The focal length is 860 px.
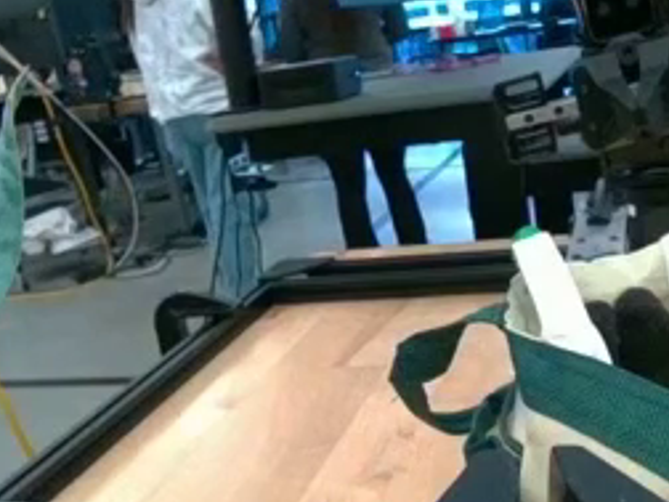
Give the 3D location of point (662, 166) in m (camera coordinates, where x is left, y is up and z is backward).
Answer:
(-0.271, 0.071, -0.690)

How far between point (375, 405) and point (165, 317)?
0.920 ft

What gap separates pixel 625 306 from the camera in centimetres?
32.9

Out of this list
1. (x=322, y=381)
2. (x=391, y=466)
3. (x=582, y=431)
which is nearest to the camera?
(x=582, y=431)

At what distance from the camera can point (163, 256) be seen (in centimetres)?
512.6

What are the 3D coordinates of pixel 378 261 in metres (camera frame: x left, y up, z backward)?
(-0.046, -0.012, -0.869)

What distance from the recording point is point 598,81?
0.521m

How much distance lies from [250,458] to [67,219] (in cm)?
494.6

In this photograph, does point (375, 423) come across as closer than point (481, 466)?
No

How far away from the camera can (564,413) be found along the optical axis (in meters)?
0.209

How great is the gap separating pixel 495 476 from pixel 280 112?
109.5 centimetres

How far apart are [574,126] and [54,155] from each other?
5.159 metres

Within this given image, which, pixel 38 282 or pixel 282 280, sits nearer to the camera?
pixel 282 280

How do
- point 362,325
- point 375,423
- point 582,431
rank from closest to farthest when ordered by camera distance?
point 582,431
point 375,423
point 362,325

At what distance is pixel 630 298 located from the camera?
1.087 feet

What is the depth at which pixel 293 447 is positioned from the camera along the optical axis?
1.753 ft

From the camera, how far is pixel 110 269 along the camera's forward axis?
4842mm

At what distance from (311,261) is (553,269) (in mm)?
628

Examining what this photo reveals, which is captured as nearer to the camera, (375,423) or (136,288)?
(375,423)

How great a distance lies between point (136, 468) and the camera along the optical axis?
1.789 ft

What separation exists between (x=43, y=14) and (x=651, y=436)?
5.366m

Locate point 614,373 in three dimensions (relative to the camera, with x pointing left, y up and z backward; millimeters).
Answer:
(-69, -30, -203)

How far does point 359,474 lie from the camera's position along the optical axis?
0.484 meters
